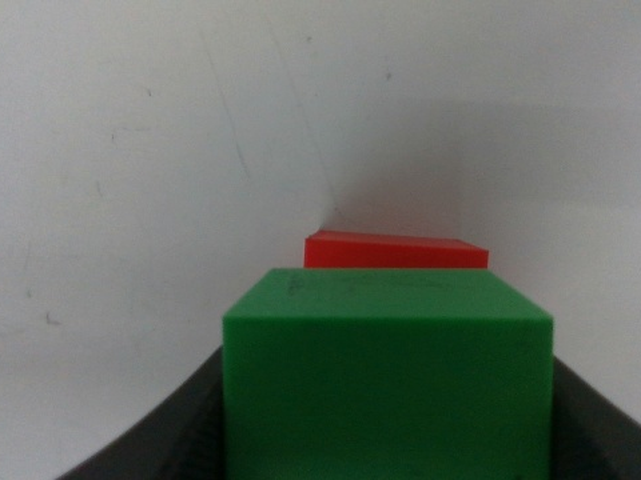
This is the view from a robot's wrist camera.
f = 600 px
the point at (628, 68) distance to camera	20.0 centimetres
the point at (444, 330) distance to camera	9.8 centimetres
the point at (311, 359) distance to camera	9.9 centimetres
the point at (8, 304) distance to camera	22.0 centimetres
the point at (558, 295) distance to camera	20.8 centimetres
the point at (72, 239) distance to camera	21.6 centimetres
